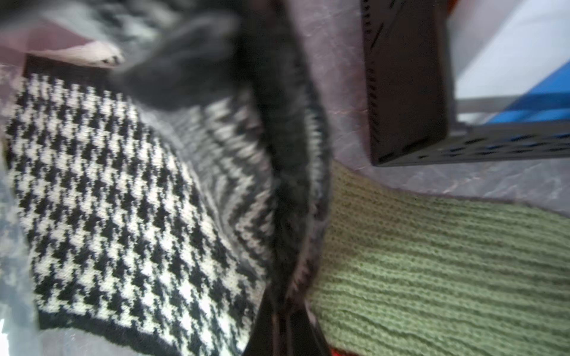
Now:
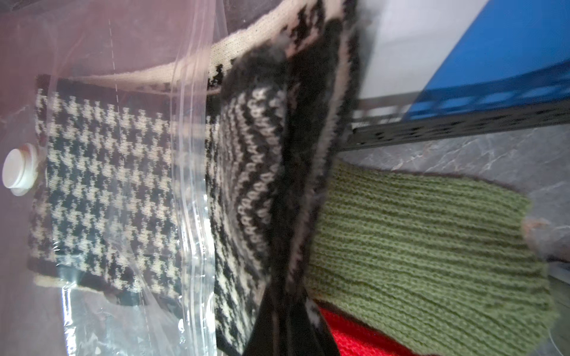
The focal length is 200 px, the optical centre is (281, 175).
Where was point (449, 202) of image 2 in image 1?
[503, 232]
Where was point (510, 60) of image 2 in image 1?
out of view
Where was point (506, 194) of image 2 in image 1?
[566, 225]
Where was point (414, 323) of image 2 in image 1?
out of view
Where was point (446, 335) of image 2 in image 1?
out of view
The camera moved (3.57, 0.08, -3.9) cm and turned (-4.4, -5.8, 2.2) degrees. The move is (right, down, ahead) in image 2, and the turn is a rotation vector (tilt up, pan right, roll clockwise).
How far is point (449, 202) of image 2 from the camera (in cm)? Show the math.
In image 1: (503, 232)
Lens distortion: small
Corrected for the turn = (503, 232) rotated by (4.4, 5.8, -2.2) degrees = (551, 212)
Parallax in x = 551 - 449 = 102 px
Pixels from centre = 551 - 281 = 270 px
Depth = (focal length * move right - pixels from centre * move ahead) / parallax = (200 * 3.57 - 270 * (-3.9)) / 102 = (714 - (-1053)) / 102 = 1767 / 102 = 17.3 cm
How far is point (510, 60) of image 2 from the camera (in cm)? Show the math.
In image 1: out of view, so can't triangulate
Estimated depth ≈ 9.6 cm
